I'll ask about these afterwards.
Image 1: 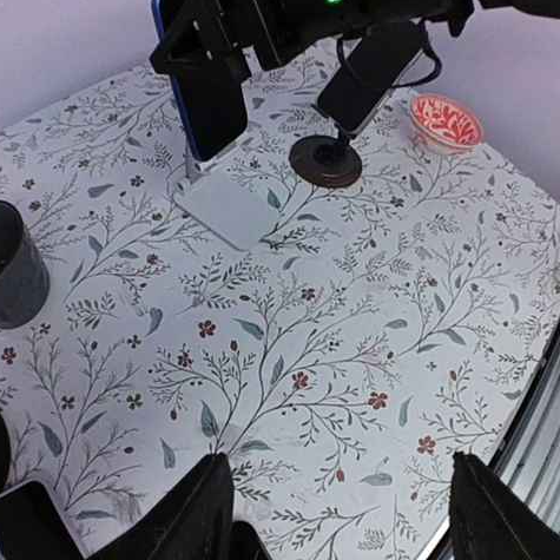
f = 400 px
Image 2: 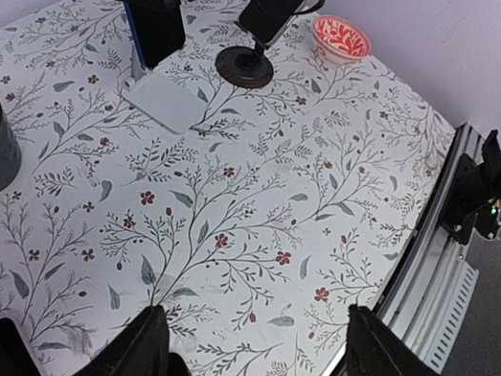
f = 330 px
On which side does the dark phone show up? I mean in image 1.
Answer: right
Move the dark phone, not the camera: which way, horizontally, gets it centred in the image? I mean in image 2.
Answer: right
